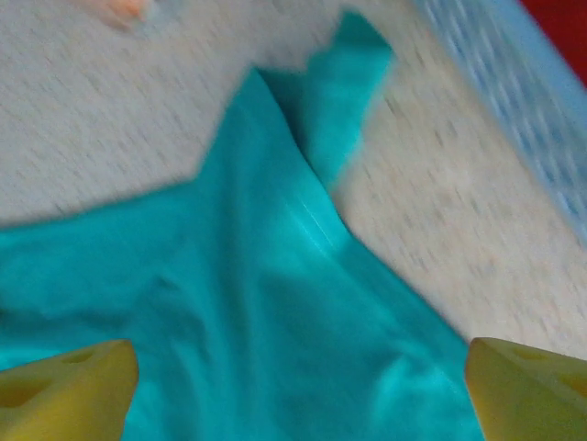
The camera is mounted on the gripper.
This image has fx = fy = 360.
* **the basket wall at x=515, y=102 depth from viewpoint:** 5.8 in.
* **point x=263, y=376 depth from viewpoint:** 7.8 in.
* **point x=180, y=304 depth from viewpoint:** 8.4 in.
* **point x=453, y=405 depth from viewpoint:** 6.7 in.
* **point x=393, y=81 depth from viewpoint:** 6.6 in.
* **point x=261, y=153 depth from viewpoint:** 7.1 in.
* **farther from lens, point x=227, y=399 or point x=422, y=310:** Point x=227, y=399.
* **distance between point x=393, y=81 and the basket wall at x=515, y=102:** 2.0 in.
